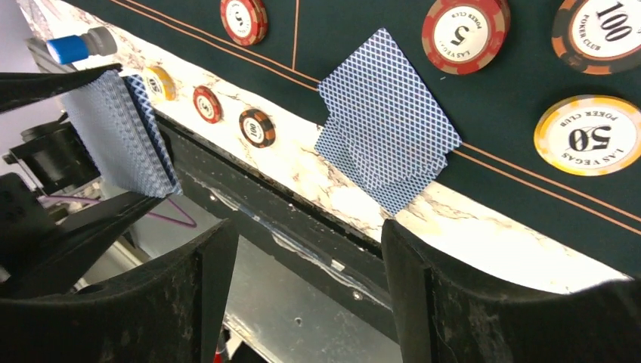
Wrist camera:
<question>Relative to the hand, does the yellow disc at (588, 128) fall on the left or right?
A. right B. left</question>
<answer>A</answer>
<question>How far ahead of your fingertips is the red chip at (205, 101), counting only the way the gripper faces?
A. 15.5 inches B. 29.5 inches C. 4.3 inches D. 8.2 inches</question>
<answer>D</answer>
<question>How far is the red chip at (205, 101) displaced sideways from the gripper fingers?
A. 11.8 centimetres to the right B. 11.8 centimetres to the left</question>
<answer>B</answer>
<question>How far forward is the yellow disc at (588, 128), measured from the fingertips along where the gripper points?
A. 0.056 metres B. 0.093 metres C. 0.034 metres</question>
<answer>C</answer>
